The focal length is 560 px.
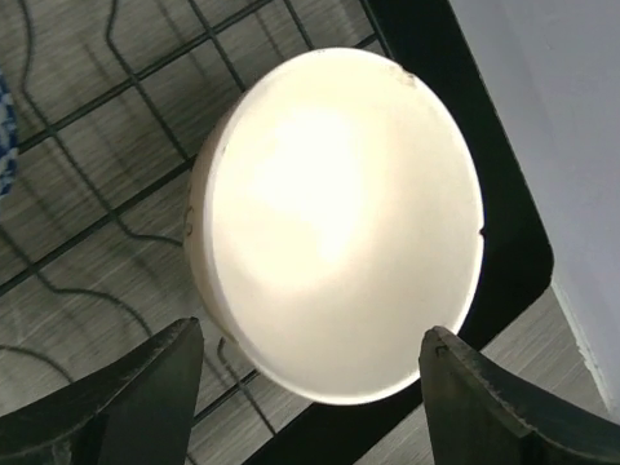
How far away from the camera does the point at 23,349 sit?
0.228 metres

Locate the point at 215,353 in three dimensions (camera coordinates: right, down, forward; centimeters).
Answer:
(-4.5, 5.7, 26.1)

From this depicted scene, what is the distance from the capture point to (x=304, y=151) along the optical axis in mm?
217

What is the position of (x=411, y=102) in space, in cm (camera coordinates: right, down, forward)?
(3.6, -4.6, 20.2)

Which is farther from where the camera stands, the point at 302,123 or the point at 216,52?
the point at 216,52

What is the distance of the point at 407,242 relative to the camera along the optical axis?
22.3 cm

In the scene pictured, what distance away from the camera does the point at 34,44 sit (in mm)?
221

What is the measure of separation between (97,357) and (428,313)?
0.466 feet

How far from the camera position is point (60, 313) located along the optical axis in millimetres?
233

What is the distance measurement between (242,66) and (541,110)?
0.563 ft

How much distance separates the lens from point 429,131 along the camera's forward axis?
20.7cm

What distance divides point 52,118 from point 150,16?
0.190 ft

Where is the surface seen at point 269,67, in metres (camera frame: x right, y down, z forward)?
(-0.018, -0.074, 0.259)

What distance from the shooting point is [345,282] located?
0.226 meters

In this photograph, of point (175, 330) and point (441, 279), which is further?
point (441, 279)

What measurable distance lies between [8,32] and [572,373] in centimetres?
36.2

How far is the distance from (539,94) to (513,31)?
0.122 feet

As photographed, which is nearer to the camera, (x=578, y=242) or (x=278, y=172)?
(x=278, y=172)

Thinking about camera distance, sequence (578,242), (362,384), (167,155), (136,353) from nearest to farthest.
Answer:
1. (136,353)
2. (362,384)
3. (167,155)
4. (578,242)

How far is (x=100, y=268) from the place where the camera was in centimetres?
23.7

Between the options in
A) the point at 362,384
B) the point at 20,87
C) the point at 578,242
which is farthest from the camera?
the point at 578,242

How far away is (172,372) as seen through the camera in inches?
4.75
